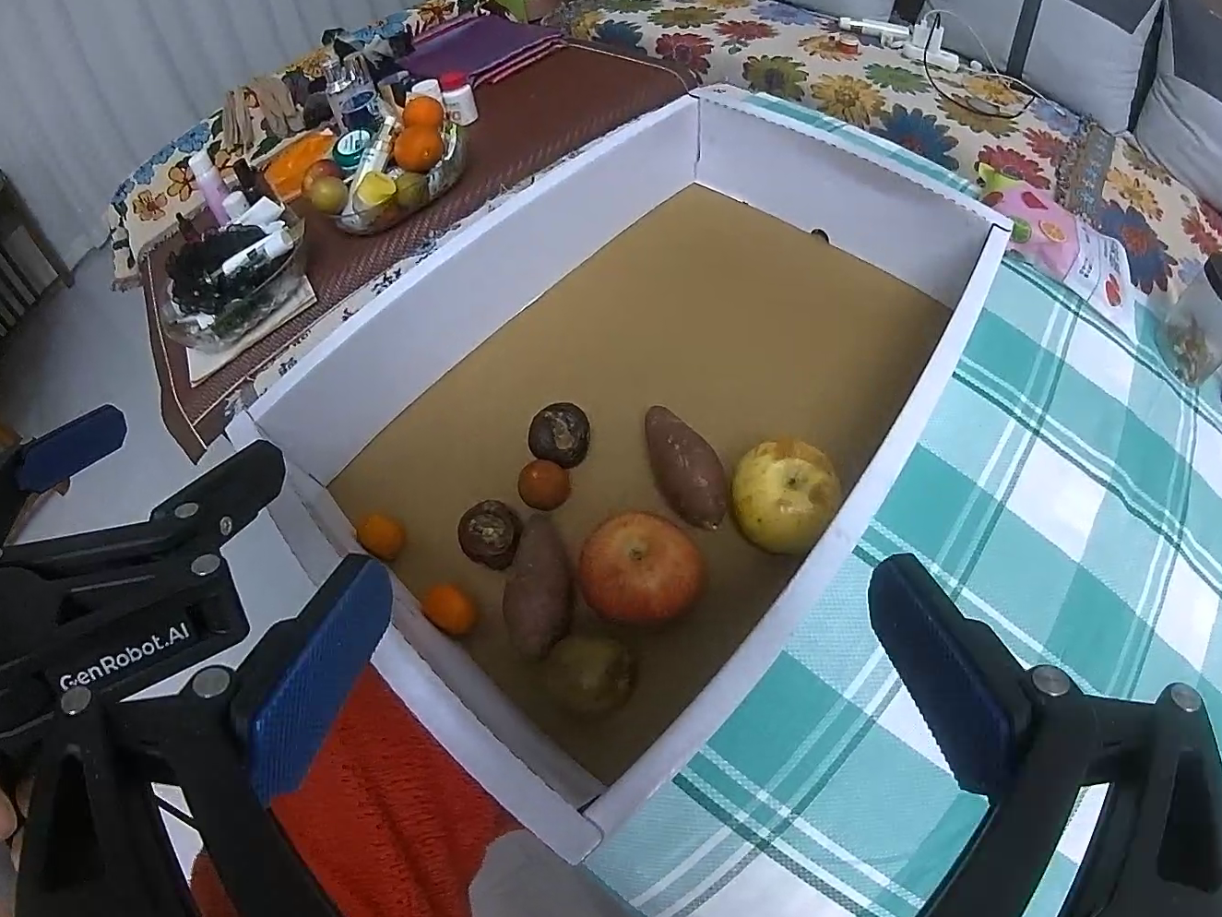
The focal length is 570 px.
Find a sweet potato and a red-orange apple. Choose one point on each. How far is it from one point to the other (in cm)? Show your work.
Sweet potato: at (687, 466), depth ~ 33.2 cm
Red-orange apple: at (641, 569), depth ~ 28.0 cm
Offset across the image ~ 5.5 cm
Depth offset = 33.2 - 28.0 = 5.2 cm
Total distance = sqrt(offset across the image**2 + depth offset**2) = sqrt(5.5**2 + 5.2**2) = 7.6 cm
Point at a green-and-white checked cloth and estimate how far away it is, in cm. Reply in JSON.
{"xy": [1091, 507], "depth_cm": 32.0}
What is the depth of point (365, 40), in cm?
100.1
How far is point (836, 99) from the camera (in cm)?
85.0
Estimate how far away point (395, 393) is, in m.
0.395
